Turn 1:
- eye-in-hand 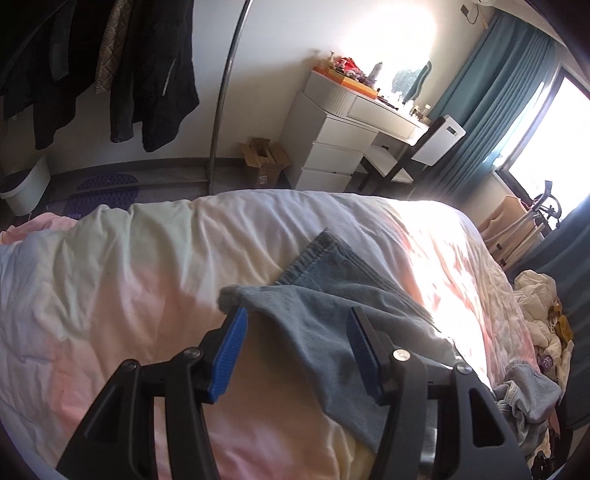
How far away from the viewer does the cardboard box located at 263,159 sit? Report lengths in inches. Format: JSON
{"answer_in": 46.5}

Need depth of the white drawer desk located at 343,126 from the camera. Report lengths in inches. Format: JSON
{"answer_in": 36.7}

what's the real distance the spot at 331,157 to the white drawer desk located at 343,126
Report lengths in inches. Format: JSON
{"answer_in": 7.5}

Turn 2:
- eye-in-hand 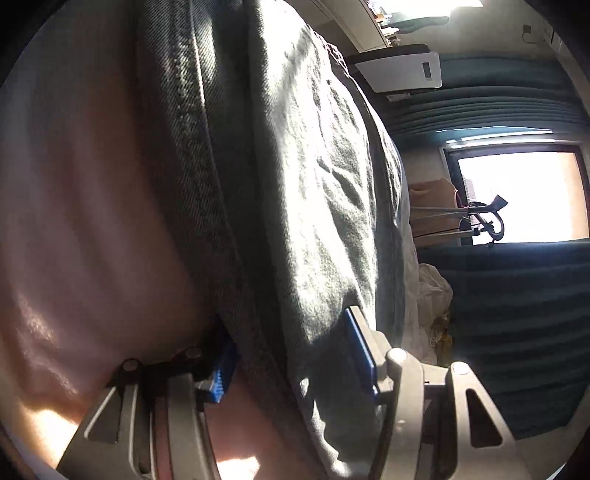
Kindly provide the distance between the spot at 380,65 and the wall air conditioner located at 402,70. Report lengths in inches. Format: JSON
{"answer_in": 3.9}

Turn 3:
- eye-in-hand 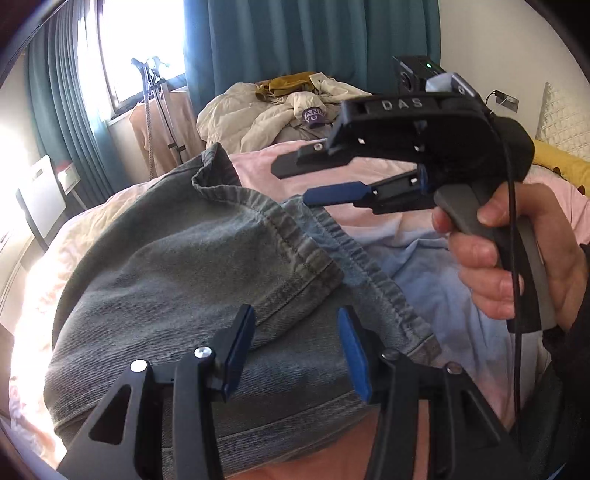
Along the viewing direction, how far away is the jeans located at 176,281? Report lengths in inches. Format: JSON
{"answer_in": 5.7}

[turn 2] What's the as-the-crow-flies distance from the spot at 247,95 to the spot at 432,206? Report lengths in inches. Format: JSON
{"answer_in": 51.8}

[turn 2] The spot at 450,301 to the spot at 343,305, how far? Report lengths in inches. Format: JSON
{"answer_in": 53.7}

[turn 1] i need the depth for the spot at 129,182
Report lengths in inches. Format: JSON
{"answer_in": 38.8}

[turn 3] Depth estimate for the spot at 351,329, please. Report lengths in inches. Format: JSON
{"answer_in": 3.7}

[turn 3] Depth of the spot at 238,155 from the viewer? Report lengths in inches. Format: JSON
{"answer_in": 17.7}

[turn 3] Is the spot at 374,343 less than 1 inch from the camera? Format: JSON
{"answer": false}

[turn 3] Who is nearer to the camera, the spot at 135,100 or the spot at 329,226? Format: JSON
{"answer": "spot at 329,226"}

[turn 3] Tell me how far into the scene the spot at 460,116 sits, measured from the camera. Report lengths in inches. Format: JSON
{"answer_in": 2.9}

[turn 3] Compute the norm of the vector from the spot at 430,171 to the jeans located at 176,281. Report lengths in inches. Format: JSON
{"answer_in": 7.5}

